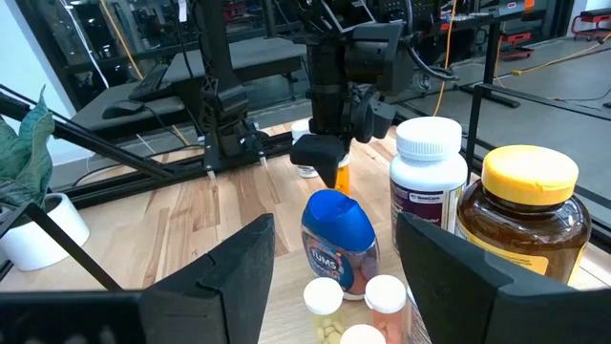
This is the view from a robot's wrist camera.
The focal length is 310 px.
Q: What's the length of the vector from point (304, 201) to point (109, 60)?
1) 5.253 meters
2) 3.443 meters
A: 2)
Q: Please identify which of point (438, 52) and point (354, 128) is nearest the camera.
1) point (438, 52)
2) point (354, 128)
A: 2)
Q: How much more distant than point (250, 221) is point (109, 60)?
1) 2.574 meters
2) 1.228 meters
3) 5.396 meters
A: 1)
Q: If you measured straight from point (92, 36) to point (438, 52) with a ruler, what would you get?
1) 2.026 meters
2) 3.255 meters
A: 2)
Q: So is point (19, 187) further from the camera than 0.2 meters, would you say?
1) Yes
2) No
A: 1)
